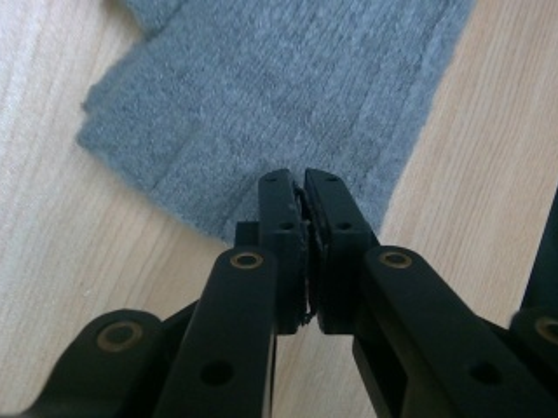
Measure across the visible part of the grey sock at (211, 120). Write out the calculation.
Actual size ≈ 11.1 cm
Edge pixels: (88, 120), (424, 120)
Size in pixels = 424 - 88 = 336 px
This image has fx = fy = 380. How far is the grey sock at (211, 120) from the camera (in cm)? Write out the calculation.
Distance = focal length × actual size / size in pixels = 380 × 11.1 / 336 = 12.6 cm
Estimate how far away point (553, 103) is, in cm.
15.1
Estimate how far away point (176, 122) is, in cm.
11.5
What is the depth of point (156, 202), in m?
0.114
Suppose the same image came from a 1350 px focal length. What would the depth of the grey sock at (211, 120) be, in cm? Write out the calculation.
Distance = focal length × actual size / size in pixels = 1350 × 11.1 / 336 = 44.6 cm
